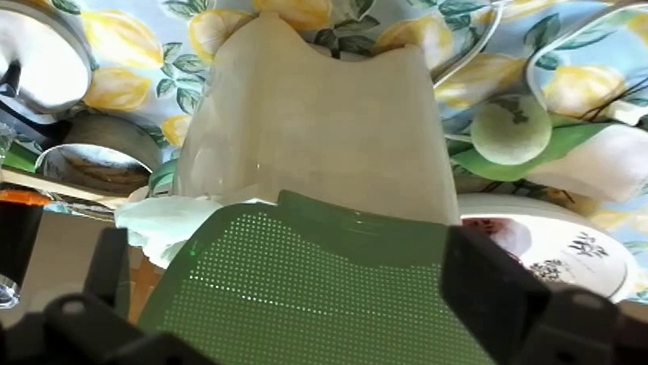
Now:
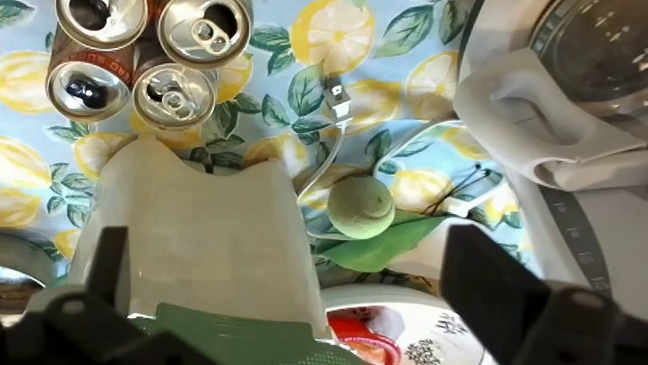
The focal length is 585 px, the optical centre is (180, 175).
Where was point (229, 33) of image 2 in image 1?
out of view
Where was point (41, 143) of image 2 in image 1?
[155, 19]
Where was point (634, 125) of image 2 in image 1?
out of view
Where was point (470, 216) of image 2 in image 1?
[640, 124]
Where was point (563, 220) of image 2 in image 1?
out of view
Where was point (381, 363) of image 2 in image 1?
hidden
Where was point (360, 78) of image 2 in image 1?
out of view
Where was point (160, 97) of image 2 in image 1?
out of view
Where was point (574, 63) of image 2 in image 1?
out of view
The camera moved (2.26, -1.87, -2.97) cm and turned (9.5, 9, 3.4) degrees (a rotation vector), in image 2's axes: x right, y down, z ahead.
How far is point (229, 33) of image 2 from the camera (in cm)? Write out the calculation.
Match in image 1: out of view, so can't triangulate
Depth ≈ 33.6 cm
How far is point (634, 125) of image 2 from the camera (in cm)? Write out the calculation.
Match in image 1: out of view, so can't triangulate
Depth ≈ 43.5 cm
